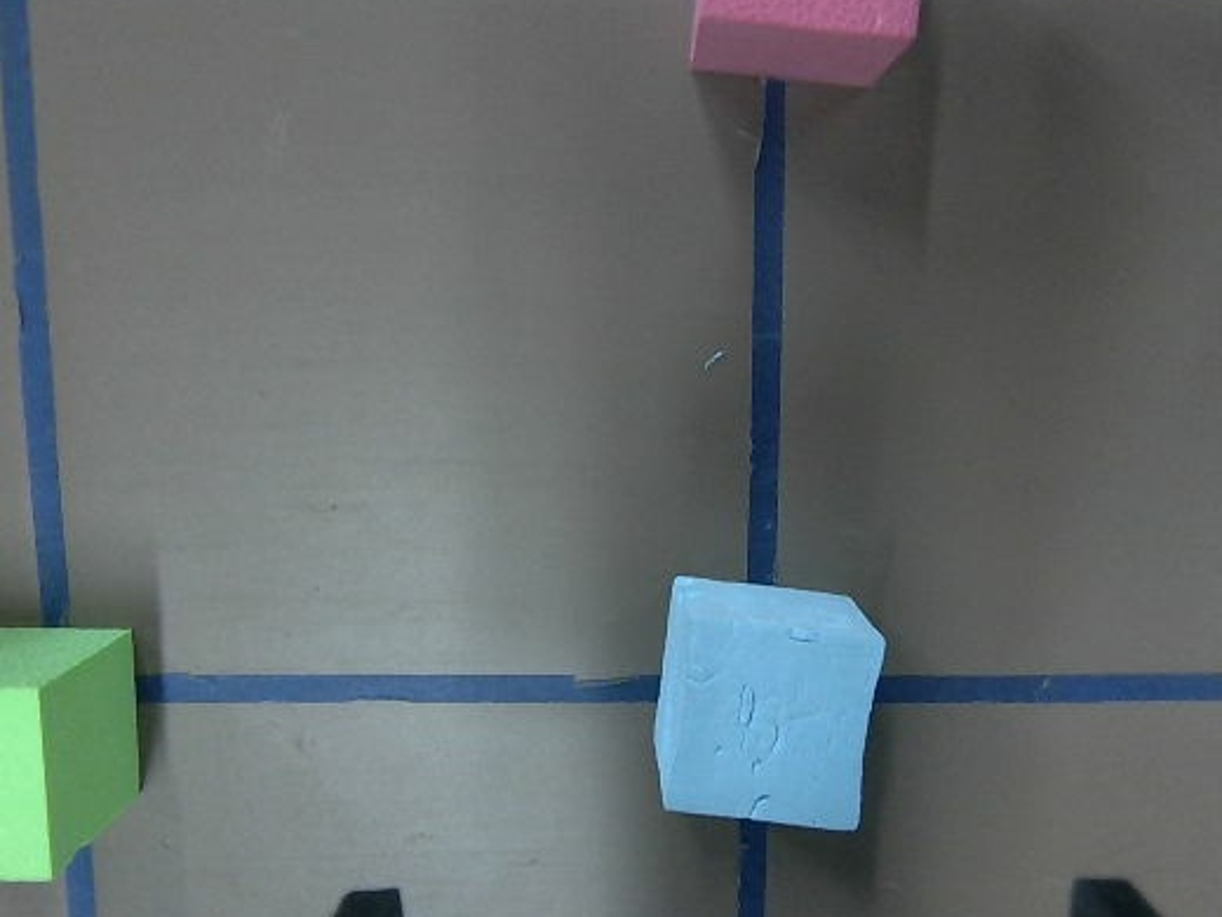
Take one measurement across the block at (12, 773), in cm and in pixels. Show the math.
Real size ≈ 8.2 cm
Edge pixels: (12, 628), (12, 878)
Size in pixels = 878 - 628 = 250 px
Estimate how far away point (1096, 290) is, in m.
0.36
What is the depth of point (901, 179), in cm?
34.9
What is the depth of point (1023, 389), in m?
0.36
